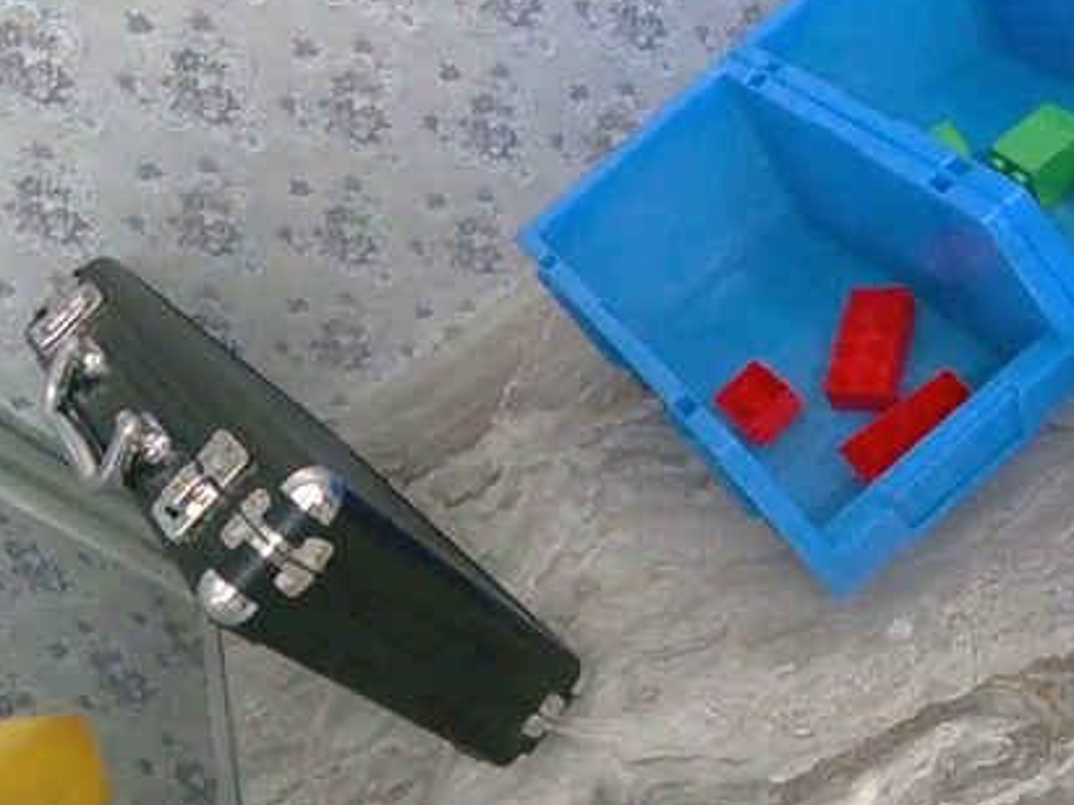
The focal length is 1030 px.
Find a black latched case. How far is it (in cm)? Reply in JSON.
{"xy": [304, 552], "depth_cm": 35.9}
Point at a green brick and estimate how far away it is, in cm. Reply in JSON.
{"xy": [1046, 152], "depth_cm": 50.4}
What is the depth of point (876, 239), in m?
0.522
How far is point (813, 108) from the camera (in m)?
0.486
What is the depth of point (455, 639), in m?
0.426
